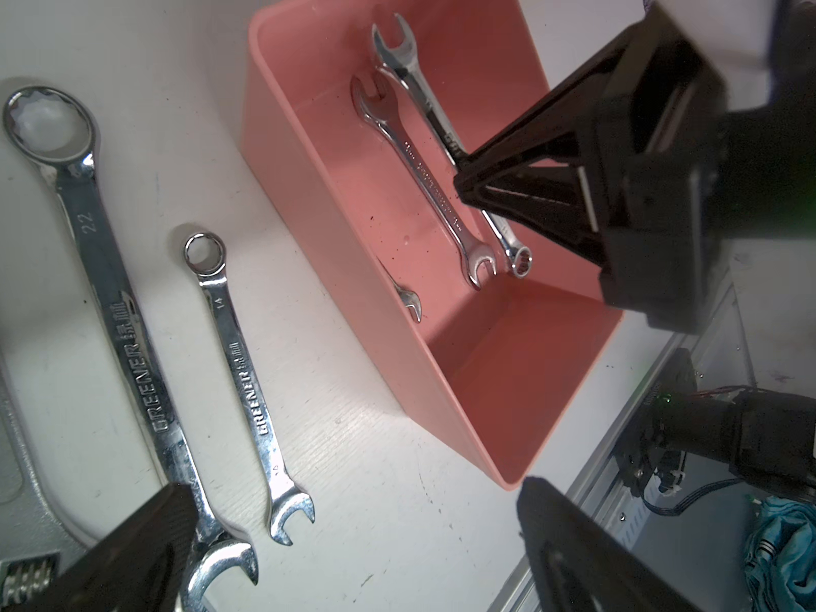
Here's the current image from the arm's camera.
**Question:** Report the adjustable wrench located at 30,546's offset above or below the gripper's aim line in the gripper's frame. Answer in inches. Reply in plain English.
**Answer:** The TCP, moving up or down in the tool frame to center on the adjustable wrench located at 30,546, needs to go 2.6 in down.

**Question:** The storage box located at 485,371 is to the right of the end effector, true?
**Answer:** yes

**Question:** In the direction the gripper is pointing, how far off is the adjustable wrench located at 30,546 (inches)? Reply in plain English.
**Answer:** Along the tool axis, the adjustable wrench located at 30,546 sits beyond the tool tip by 0.9 in.

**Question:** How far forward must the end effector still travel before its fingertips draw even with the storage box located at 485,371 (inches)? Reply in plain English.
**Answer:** The approach depth from the fingertips to the storage box located at 485,371 is about 5.7 in.

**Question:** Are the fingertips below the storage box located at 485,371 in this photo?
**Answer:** Yes.

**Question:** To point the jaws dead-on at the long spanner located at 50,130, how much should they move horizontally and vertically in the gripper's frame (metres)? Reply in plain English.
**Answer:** Aligning the claw with the long spanner located at 50,130 in the end effector's frame takes 0.140 m left and 0.083 m up.

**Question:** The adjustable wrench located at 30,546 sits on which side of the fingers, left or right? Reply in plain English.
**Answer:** To grasp the adjustable wrench located at 30,546, the jaws have to slide left.

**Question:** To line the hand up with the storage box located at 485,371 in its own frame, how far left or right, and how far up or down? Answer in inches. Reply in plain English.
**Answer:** Aligning the claw with the storage box located at 485,371 in the gripper's frame takes 3.7 in right and 2.8 in down.

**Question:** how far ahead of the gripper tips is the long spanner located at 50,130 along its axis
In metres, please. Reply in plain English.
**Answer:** The remaining forward travel before the fingers are even with the long spanner located at 50,130 is 0.108 m.

